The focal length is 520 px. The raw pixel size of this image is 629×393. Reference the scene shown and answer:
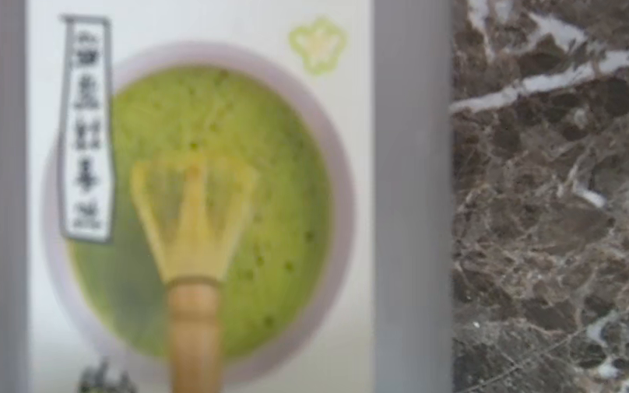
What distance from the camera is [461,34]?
0.654 ft

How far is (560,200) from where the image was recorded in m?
0.20

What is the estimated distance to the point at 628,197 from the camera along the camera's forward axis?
20.2 centimetres

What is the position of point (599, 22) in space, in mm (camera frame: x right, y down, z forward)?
(100, -60, 202)

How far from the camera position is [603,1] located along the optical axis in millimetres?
202

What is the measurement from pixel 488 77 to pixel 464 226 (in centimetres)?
5.1

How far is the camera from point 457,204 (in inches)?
7.84

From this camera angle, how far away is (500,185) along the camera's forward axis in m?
0.20

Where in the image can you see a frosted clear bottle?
(209, 64)

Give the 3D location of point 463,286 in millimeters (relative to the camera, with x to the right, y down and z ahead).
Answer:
(50, 28, 199)

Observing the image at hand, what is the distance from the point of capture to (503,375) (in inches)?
7.87

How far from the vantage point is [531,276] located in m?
0.20

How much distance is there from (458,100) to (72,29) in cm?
16.9

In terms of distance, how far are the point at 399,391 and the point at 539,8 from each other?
0.18m
